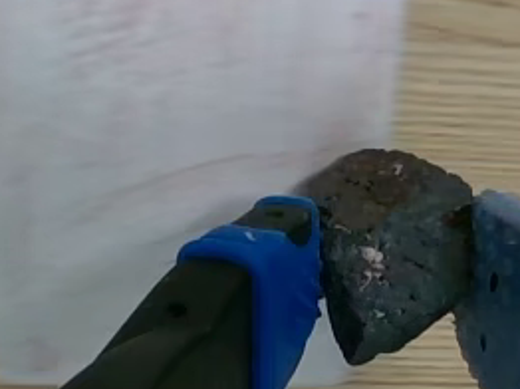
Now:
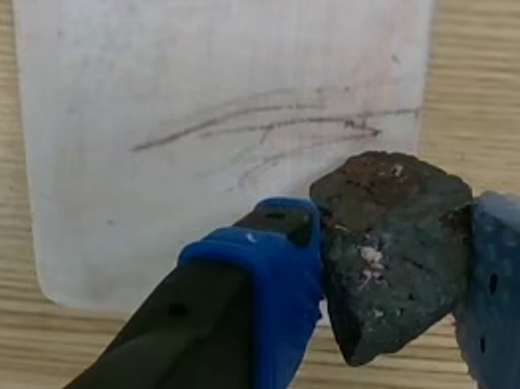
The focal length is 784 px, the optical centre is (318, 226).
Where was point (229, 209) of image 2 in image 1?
hidden
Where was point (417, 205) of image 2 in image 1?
moved
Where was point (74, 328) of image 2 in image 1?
out of view
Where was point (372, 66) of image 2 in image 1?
[335, 130]
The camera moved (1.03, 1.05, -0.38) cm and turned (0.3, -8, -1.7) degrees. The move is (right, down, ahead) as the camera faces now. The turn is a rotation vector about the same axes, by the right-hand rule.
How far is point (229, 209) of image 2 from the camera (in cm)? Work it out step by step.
Same point in image 1: hidden, so can't triangulate
Estimated depth ≈ 12.2 cm
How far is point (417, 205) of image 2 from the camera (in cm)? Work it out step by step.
Same point in image 1: it moved, so can't triangulate
Estimated depth ≈ 12.8 cm
